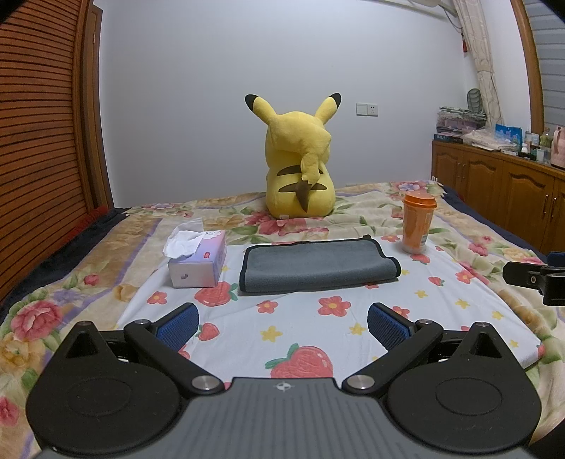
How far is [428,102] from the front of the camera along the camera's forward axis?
1640mm

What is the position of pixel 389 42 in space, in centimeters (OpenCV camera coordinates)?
(78.9, -153.5, 143.5)

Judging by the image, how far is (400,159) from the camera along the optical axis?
184.7 centimetres

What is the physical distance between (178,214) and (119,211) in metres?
0.276

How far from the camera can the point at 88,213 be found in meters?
0.776

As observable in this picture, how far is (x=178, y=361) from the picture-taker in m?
0.068

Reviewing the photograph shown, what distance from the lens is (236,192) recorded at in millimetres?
1838

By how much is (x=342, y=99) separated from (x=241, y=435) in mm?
1958

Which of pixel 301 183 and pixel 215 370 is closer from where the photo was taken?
pixel 215 370

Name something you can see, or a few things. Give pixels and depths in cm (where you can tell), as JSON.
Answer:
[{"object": "yellow Pikachu plush", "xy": [300, 162], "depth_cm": 78.5}, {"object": "tissue box", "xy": [198, 259], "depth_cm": 46.4}, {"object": "slatted wooden door", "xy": [42, 141]}, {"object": "white strawberry-print cloth", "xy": [317, 328], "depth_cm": 37.1}, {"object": "orange lidded cup", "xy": [418, 222], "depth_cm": 53.6}]

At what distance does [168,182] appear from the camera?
1.751m

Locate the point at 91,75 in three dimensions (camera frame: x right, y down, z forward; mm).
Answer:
(-1391, -1218, 1192)

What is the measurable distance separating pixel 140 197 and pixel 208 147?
0.660 meters

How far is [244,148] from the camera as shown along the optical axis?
1.715 metres

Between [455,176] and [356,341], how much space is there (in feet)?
5.920

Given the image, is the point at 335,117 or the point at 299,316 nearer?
the point at 299,316

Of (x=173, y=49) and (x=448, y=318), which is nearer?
(x=448, y=318)

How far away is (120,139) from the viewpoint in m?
1.562
